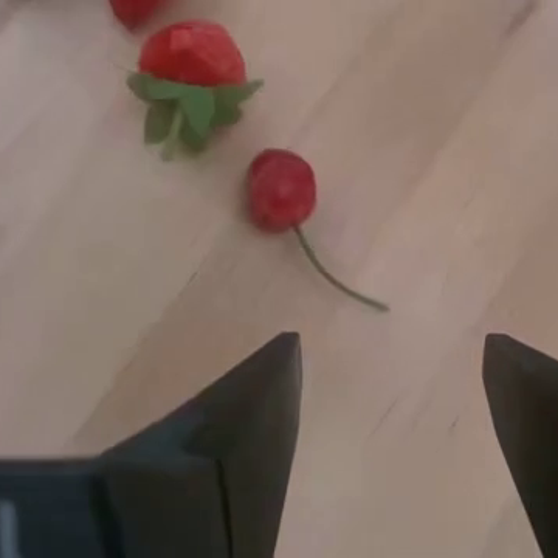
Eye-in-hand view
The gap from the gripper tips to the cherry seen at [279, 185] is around 7.0 cm.
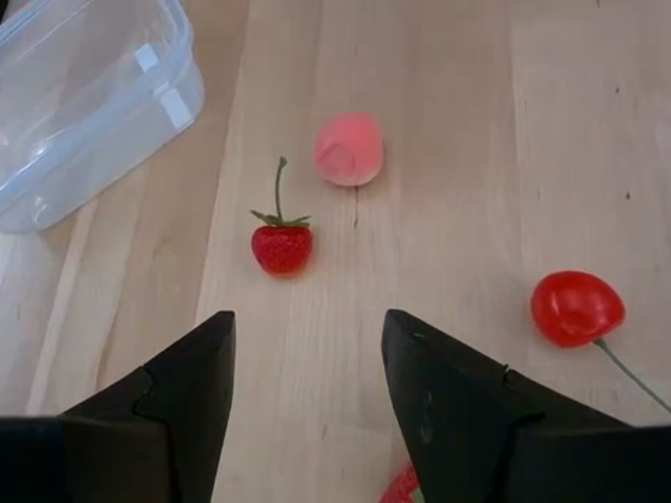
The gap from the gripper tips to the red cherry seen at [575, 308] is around 9.5 cm.
